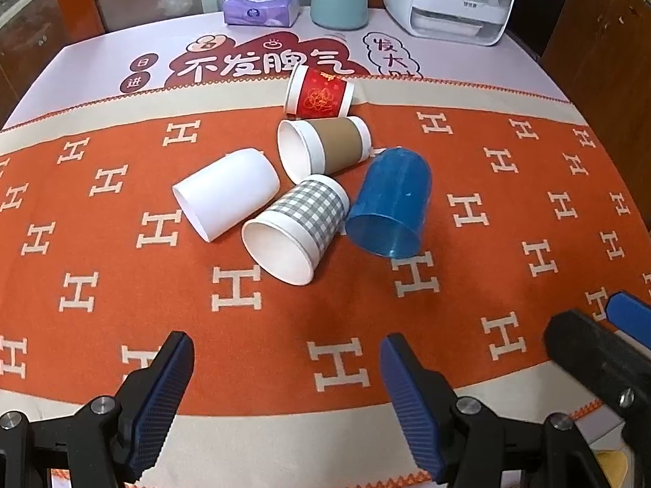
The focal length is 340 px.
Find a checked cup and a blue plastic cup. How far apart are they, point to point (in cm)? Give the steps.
Checked cup: at (297, 228), depth ≈ 28.9 cm
Blue plastic cup: at (389, 206), depth ≈ 30.8 cm
Gap in the image plane ≈ 8.9 cm
Depth gap = 30.8 - 28.9 = 1.9 cm
Distance = sqrt(gap in the image plane^2 + depth gap^2) = sqrt(8.9^2 + 1.9^2) = 9.1 cm
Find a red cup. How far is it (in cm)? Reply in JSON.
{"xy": [320, 94], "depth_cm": 40.6}
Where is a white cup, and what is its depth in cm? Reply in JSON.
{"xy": [228, 200], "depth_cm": 33.0}
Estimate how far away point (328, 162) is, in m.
0.357
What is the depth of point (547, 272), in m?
0.339
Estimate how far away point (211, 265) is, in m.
0.348
